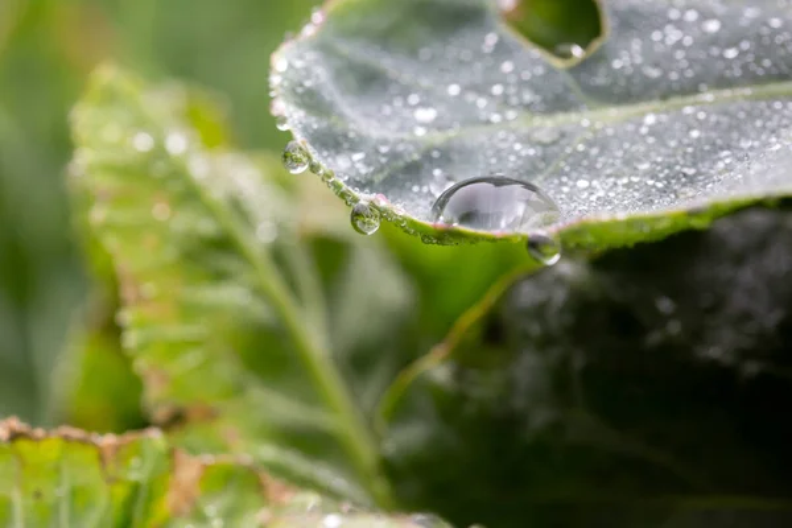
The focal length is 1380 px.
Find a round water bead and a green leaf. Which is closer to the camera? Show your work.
Round water bead: pixel (495, 205), depth ≈ 8.7 cm
Green leaf: pixel (239, 293), depth ≈ 11.7 cm
Depths: 8.7 < 11.7
Closer to the camera: round water bead
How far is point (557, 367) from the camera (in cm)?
10.5
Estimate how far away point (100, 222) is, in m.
0.114
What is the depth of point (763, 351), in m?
0.100
